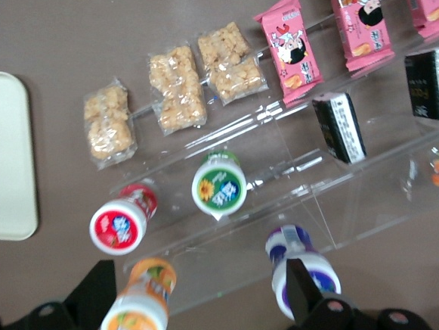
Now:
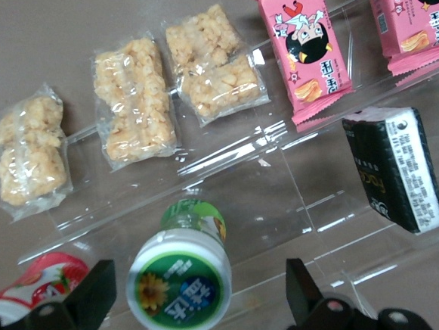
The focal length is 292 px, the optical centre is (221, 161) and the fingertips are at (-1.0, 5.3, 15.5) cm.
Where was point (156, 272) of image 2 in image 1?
[208, 179]
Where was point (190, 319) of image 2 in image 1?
[225, 204]
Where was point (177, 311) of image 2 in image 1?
[218, 200]
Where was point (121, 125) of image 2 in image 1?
[169, 105]
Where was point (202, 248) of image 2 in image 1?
[231, 166]
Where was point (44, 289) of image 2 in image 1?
[137, 200]
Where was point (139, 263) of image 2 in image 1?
[199, 175]
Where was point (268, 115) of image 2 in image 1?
[268, 97]
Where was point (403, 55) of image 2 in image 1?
[355, 58]
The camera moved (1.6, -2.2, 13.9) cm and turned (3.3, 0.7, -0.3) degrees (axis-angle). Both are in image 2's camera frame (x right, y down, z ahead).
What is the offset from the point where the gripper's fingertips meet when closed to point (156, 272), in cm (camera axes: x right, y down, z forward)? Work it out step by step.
Match in image 1: (208, 179)
Lens distortion: small
Without the rotation = (208, 179) rotated by (-3.3, -0.7, 0.3) degrees = (204, 196)
Shift in y = 196 - 272 = -76 px
Pixels from centre = 196 - 161 = 35 px
Depth = (focal length × move down - pixels from centre × move ahead) / shift = (292 × (-2.2) - 35 × 13.9) / (-76) = (-642.4 - 486.5) / (-76) = -1128.9 / (-76) = 14.9 cm
Right of the camera = (x - centre x) × depth / focal length = (156 - 221) × 14.9 / 292 = -3.3 cm
Down from the camera = (y - centre y) × depth / focal length = (272 - 161) × 14.9 / 292 = 5.7 cm
From the fingertips = (right, down, depth) - fingertips = (-3.3, 5.7, 14.9) - (-1.0, 5.3, 15.5) = (-2.3, 0.4, -0.6) cm
Between the fingers? maybe
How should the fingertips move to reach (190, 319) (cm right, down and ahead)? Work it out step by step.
Match in image 1: (225, 204)
Lens distortion: small
Without the rotation = (225, 204) rotated by (-3.3, -0.7, 0.3) degrees = (221, 221)
Shift in y = 221 - 319 = -98 px
Pixels from centre = 221 - 161 = 60 px
Depth = (focal length × move down - pixels from centre × move ahead) / shift = (292 × (-2.2) - 60 × 13.9) / (-98) = (-642.4 - 834) / (-98) = -1476.4 / (-98) = 15.1 cm
Right of the camera = (x - centre x) × depth / focal length = (190 - 221) × 15.1 / 292 = -1.6 cm
Down from the camera = (y - centre y) × depth / focal length = (319 - 161) × 15.1 / 292 = 8.2 cm
From the fingertips = (right, down, depth) - fingertips = (-1.6, 8.2, 15.1) - (-1.0, 5.3, 15.5) = (-0.6, 2.9, -0.4) cm
Between the fingers? no
